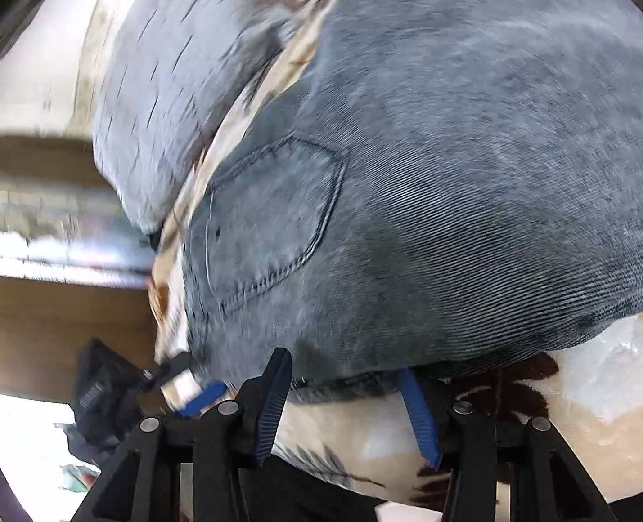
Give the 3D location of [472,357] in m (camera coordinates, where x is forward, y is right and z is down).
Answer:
(0.085, 0.054, 0.034)

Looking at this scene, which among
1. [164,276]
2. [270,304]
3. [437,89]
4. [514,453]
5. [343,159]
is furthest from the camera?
[164,276]

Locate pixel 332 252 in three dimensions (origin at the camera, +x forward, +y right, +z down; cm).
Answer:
(13.4, 0.5, -0.4)

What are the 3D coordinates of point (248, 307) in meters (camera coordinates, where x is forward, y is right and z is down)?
(0.181, -0.050, 0.031)

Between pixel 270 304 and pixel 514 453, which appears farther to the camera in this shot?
pixel 270 304

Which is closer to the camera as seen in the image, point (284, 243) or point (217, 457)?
point (217, 457)

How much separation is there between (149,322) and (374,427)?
939 mm

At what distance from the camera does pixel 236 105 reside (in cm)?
39.4

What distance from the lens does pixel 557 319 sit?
0.206 ft

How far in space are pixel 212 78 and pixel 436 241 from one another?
42.9 cm

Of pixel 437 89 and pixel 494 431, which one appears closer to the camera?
pixel 494 431

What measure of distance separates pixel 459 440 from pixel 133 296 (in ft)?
3.38

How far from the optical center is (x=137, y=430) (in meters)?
0.06

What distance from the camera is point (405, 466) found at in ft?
0.39

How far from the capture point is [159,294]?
541 millimetres

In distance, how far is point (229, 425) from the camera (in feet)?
0.22

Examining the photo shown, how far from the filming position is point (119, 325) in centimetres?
74.1

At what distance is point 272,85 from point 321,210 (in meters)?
0.29

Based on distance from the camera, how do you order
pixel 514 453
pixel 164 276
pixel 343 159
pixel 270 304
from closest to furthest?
pixel 514 453
pixel 343 159
pixel 270 304
pixel 164 276

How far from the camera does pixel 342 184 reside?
0.454ft

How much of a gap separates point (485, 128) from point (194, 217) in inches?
9.89

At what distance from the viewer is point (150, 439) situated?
0.06 metres

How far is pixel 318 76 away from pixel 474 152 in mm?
141
